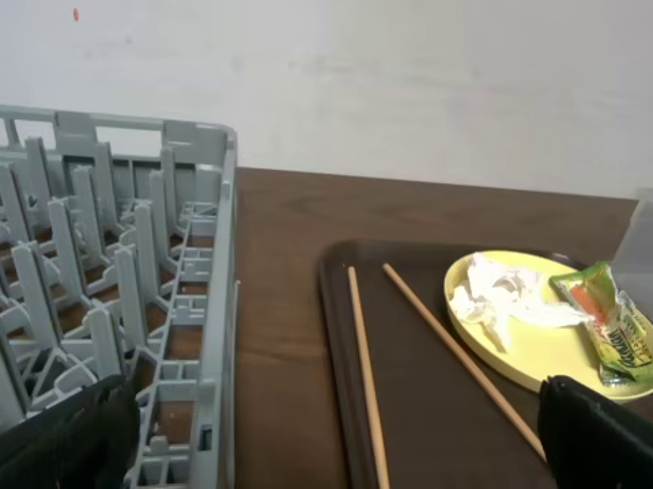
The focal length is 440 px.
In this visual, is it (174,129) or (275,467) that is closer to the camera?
(275,467)

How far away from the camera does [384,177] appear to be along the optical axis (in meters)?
0.632

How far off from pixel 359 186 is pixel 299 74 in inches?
6.38

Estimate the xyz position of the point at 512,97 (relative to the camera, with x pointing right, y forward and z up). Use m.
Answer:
(0.251, 0.589, 0.199)

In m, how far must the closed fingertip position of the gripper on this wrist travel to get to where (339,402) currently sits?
0.210

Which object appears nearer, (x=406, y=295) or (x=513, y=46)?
(x=406, y=295)

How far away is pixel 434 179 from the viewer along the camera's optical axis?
0.643 m

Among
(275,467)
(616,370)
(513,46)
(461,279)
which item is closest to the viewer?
(275,467)

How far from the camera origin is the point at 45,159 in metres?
0.390

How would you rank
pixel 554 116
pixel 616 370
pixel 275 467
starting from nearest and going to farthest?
pixel 275 467 → pixel 616 370 → pixel 554 116

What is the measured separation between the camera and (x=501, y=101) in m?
0.589

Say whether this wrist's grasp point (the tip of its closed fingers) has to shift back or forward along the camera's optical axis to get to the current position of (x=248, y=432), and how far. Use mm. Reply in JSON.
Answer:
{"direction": "forward", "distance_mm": 174}

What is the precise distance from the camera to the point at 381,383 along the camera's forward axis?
31.2 centimetres

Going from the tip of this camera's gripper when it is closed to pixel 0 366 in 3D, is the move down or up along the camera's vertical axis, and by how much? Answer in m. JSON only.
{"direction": "down", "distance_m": 0.026}

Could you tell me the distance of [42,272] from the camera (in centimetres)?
25.6

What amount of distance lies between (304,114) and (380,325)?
0.322m

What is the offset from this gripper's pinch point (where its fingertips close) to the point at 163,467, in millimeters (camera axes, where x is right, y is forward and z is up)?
(-85, 133, -82)

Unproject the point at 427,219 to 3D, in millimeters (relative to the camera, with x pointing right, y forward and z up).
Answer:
(125, 541, 31)

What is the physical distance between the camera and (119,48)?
0.508 meters

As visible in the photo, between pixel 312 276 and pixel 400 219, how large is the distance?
0.550 ft

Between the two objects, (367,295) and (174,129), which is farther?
(174,129)

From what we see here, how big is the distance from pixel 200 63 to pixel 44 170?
226 mm

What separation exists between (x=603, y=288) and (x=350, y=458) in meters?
0.292

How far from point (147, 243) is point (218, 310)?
0.449ft

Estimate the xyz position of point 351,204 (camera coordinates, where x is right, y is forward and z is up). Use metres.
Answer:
(0.032, 0.550, 0.050)

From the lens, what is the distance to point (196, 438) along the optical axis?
6.29 inches

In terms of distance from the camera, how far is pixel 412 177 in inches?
25.08
